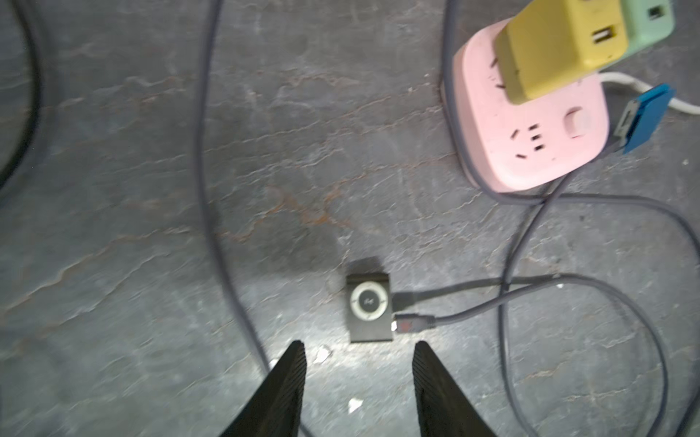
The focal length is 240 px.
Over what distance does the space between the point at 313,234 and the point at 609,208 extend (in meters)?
0.241

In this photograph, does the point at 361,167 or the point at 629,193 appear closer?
the point at 361,167

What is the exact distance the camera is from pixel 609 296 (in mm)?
205

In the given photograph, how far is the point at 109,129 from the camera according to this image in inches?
5.32

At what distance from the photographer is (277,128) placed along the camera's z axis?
15.1cm

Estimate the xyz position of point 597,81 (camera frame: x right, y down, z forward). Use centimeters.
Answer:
(15.7, -8.2, 15.8)

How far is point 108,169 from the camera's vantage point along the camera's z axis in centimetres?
13.6

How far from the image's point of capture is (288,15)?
0.493 feet

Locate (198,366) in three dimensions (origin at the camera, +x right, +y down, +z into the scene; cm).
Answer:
(-9.5, 8.5, 14.7)

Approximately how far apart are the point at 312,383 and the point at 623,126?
0.943 ft

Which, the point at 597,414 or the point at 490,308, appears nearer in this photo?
the point at 490,308

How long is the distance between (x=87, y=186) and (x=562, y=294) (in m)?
0.327

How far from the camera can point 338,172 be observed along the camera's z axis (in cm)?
15.9

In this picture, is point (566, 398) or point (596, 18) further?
point (566, 398)

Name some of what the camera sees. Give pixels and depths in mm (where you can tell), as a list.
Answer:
- grey cable (473,313)
- tabletop (151,189): 140 mm

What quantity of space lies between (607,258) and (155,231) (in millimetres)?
331

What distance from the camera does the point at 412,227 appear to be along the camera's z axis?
170mm

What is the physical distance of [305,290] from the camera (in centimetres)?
15.8
